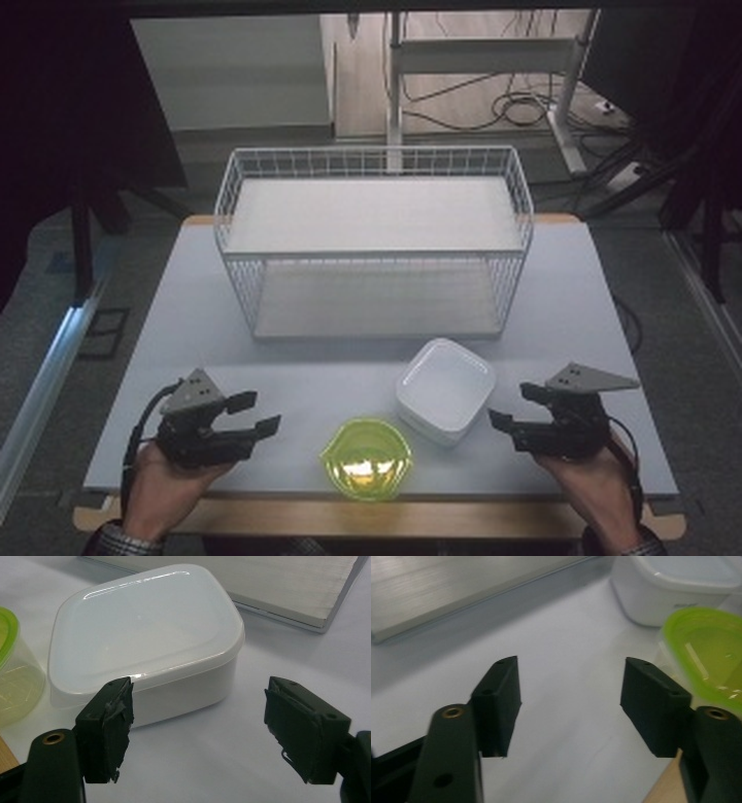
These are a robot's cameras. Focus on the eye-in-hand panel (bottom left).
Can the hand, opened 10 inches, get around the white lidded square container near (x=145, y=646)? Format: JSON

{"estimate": true}

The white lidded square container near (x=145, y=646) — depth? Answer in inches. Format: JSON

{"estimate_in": 5.5}

